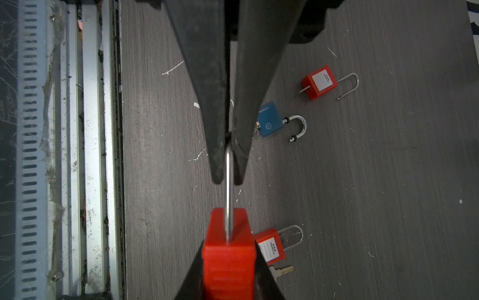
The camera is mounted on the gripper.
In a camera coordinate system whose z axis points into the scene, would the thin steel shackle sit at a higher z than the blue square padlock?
no
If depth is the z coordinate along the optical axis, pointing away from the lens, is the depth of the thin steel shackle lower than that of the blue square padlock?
yes
